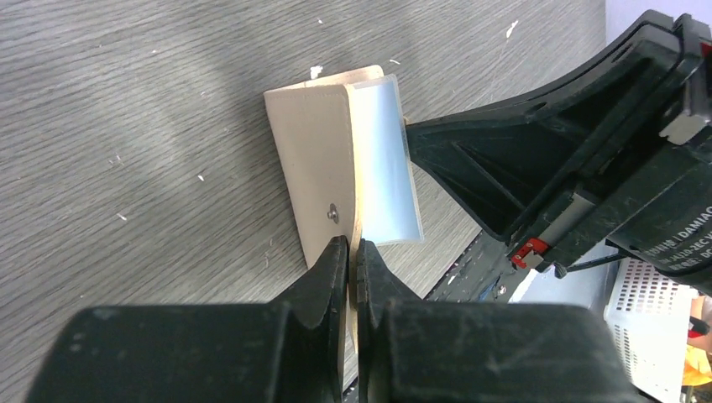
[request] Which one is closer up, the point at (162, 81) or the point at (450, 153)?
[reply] Looking at the point at (162, 81) and the point at (450, 153), the camera sits closer to the point at (162, 81).
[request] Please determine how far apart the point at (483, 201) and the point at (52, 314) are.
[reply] The actual distance between the point at (483, 201) and the point at (52, 314) is close to 19.1 centimeters.
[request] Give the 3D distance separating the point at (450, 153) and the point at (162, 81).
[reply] The distance separating the point at (450, 153) and the point at (162, 81) is roughly 13.6 centimeters.
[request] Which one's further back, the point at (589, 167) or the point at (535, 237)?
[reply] From the camera's viewpoint, the farther of the point at (589, 167) and the point at (535, 237) is the point at (535, 237).
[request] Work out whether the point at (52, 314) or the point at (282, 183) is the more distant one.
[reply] From the camera's viewpoint, the farther of the point at (52, 314) and the point at (282, 183) is the point at (282, 183).
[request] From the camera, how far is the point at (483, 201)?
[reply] The camera sees the point at (483, 201) at a depth of 18.7 centimeters.
